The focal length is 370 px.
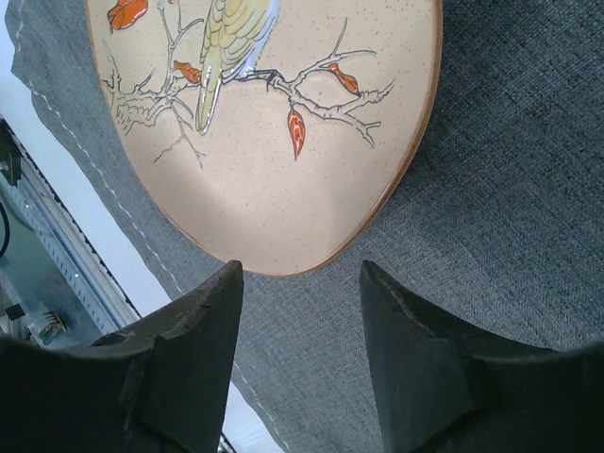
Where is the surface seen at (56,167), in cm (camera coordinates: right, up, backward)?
(-26.0, 6.1, -38.1)

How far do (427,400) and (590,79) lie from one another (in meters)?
0.10

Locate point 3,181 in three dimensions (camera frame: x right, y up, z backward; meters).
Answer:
(-0.417, 0.062, -0.504)

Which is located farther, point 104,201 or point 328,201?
point 104,201

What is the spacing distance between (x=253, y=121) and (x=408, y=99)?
3.29 inches

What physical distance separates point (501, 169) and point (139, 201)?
0.871 ft

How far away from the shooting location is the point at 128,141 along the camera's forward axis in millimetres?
232

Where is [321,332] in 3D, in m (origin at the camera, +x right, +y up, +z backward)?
(0.010, -0.064, -0.222)

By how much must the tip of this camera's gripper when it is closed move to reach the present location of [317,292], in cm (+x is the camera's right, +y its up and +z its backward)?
(0.9, -2.1, -6.1)

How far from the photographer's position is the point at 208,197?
0.22 m

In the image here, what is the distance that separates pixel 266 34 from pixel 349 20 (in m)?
0.04

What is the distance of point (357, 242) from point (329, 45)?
89 millimetres

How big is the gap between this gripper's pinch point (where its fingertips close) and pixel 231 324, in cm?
3.8

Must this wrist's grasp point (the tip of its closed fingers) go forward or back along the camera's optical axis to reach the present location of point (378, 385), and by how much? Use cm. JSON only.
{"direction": "back", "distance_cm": 3.7}

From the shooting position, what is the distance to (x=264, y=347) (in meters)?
0.26

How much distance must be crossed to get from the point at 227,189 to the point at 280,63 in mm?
78

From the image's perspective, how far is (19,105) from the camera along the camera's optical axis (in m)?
0.38

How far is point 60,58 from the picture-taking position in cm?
29.4

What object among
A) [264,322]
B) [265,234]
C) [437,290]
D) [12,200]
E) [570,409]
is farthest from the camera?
[12,200]

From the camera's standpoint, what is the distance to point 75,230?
1.356ft

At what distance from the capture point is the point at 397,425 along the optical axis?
0.09 meters

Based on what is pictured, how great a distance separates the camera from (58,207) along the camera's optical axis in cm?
42.0

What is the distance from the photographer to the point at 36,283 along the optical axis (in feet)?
1.97

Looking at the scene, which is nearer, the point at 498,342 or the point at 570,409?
the point at 570,409

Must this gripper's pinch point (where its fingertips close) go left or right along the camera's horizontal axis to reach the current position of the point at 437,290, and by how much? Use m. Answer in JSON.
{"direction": "right", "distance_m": 0.061}

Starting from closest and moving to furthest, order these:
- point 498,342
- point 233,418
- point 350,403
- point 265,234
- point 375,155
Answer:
point 498,342 → point 375,155 → point 265,234 → point 350,403 → point 233,418
